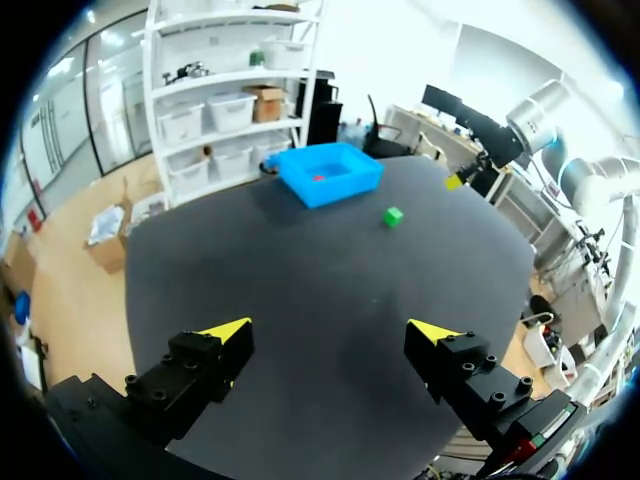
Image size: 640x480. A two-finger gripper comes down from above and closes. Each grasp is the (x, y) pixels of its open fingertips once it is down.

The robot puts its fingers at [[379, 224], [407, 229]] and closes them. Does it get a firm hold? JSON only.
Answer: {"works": false, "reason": "slips"}

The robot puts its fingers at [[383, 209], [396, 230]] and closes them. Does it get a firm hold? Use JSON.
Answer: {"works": true}

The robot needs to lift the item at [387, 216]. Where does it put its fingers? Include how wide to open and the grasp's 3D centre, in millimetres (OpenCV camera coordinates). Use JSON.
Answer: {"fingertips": [[383, 209], [402, 229]], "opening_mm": 74, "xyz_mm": [148, -59, 476]}

